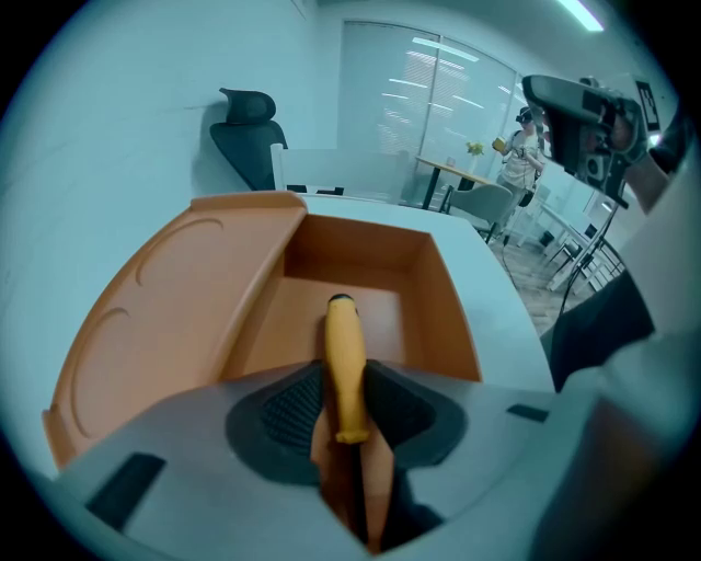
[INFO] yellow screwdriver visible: Yes
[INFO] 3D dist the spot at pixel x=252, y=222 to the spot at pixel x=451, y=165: 194cm
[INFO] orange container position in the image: x=447, y=312
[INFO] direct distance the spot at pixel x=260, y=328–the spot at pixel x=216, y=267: 6cm
